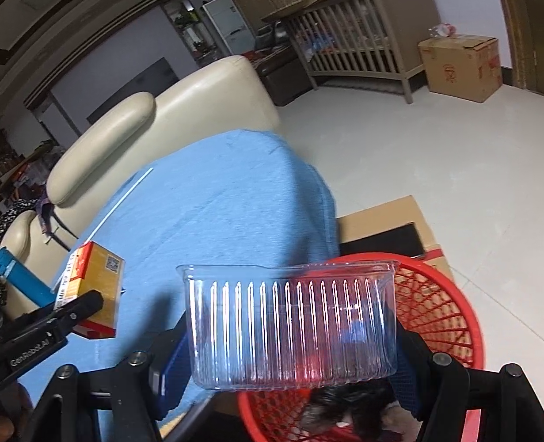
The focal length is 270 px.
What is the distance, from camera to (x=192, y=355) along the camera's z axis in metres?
0.087

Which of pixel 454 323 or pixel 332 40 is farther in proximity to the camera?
pixel 332 40

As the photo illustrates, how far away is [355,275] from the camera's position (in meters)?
0.093

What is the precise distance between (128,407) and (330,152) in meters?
1.633

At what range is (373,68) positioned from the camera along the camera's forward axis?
1.649 meters

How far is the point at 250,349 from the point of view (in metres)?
0.087

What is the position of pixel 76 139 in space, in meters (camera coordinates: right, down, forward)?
(-3.322, -1.409, 3.582)

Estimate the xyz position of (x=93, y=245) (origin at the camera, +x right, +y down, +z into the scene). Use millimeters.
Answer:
(-177, 22, 225)

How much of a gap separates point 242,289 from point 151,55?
16.128 ft

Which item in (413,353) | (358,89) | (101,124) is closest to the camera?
(413,353)

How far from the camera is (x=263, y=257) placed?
292 millimetres

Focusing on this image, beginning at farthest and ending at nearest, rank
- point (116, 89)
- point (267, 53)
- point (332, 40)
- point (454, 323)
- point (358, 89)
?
1. point (116, 89)
2. point (267, 53)
3. point (358, 89)
4. point (332, 40)
5. point (454, 323)

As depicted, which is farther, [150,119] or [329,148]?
[329,148]

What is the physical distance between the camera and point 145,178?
2.591 ft

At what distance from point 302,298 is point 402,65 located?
1884mm

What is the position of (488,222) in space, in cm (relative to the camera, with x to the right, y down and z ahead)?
(80.0, -0.2, 77.6)

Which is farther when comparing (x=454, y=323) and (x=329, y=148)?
(x=329, y=148)

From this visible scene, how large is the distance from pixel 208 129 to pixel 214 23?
13.064 feet

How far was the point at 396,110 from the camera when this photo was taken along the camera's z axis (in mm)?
1593

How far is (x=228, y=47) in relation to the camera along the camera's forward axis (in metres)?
3.804

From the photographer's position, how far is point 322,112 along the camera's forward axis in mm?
2045

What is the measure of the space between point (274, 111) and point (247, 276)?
1.034 metres

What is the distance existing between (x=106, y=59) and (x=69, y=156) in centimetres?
406.7
